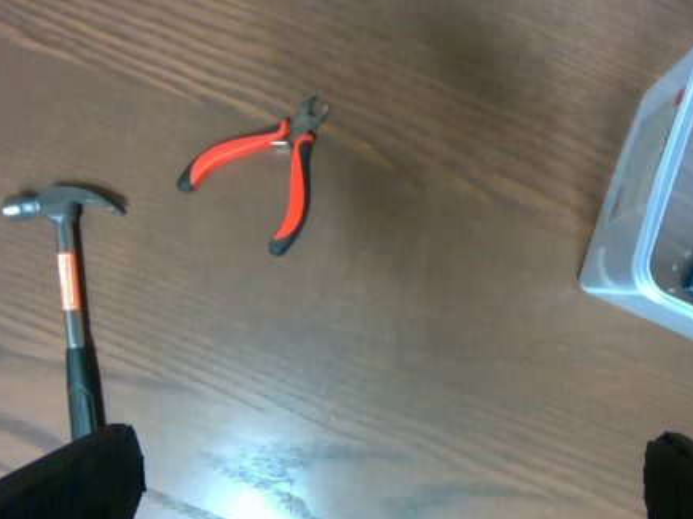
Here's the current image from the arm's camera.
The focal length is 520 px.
(1) Reading the image from right to left, which do you come to first, the pliers located at (293, 132) or the hammer located at (58, 202)?
Solution: the pliers
(2) If the pliers located at (293, 132) tows the hammer located at (58, 202) behind it, which way is the pair heading in the image, right or left?
Solution: right
